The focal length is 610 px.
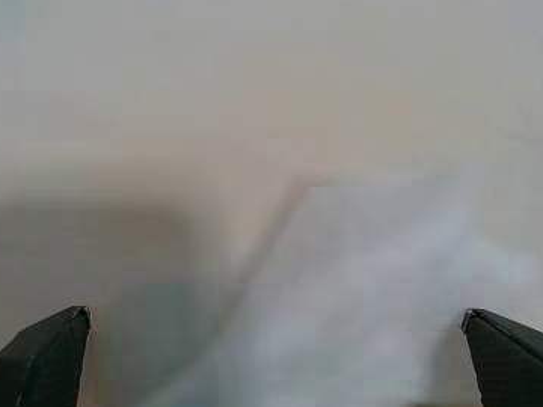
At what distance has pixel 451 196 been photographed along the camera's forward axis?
0.408ft

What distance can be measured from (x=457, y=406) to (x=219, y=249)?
0.169 ft

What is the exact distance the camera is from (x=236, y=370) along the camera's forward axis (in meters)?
0.10

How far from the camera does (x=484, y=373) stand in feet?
0.33

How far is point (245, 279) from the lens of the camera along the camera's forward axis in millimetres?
113

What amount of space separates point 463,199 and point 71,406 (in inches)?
3.26

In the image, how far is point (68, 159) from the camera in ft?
0.39

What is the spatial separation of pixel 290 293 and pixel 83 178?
0.148ft

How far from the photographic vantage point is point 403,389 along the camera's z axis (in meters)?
0.11

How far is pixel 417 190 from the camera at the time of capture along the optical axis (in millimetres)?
123

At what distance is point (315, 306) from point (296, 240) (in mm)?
13

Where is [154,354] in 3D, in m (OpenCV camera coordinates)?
(-0.020, 0.027, 0.104)

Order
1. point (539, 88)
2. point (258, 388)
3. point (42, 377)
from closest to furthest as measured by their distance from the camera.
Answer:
point (42, 377), point (258, 388), point (539, 88)

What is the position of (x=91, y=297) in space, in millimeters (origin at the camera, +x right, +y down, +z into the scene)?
(-33, 17, 109)

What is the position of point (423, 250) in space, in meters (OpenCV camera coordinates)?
(0.028, 0.009, 0.118)

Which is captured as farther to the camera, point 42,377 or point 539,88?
point 539,88

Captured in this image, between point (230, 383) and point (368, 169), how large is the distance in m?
0.05

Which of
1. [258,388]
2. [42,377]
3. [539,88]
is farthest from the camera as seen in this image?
[539,88]

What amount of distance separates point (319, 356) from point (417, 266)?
2.6cm

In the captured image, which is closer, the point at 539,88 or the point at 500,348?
the point at 500,348

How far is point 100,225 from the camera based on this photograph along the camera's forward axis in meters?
0.12

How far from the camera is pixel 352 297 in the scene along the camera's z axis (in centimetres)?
11.1

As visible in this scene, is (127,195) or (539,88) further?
(539,88)
